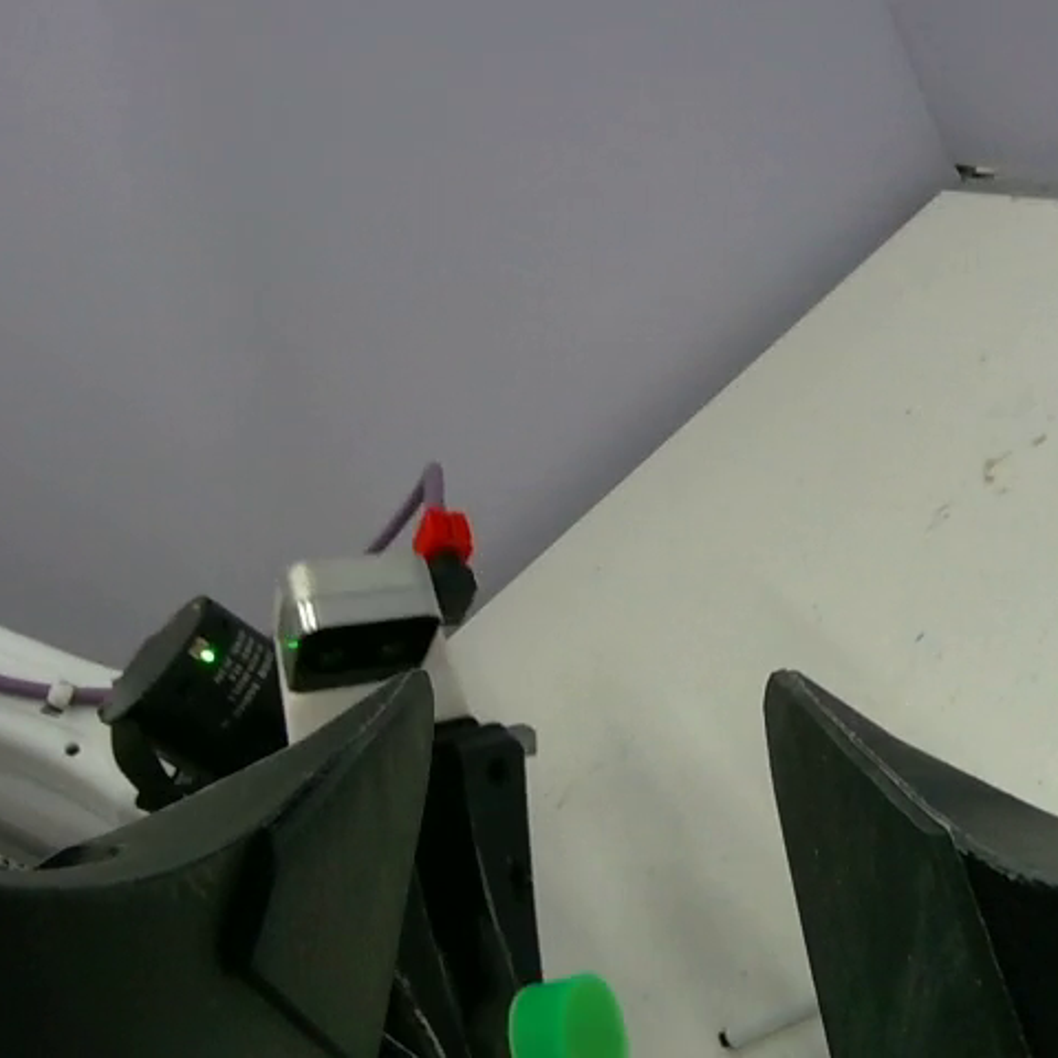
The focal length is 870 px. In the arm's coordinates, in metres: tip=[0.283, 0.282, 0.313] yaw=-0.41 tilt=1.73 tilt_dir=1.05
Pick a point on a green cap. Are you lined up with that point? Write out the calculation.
Green cap: at (567, 1021)
Going straight down, the gripper lands: below the picture
Error right in the picture ≈ -0.054 m
Error up in the picture ≈ -0.028 m (measured parallel to the ground, though from here the point appears above the landing spot)
Picture right, in the arm's axes = (cos(yaw), sin(yaw)) = (cos(-0.41), sin(-0.41)) = (0.917, -0.399)
Picture up, in the arm's axes = (-sin(yaw), cos(yaw)) = (0.399, 0.917)
Move = error right × picture right + error up × picture up = -0.054 × (0.917, -0.399) + (-0.028) × (0.399, 0.917) = (-0.061, -0.004) m
Target = tip + move = (0.283, 0.282) + (-0.061, -0.004) = (0.222, 0.278) m
Length of the move = √((-0.061)² + (-0.004)²) = 0.061 m
Lined up (within 0.02 m)? 0.061 ≥ 0.02, so no
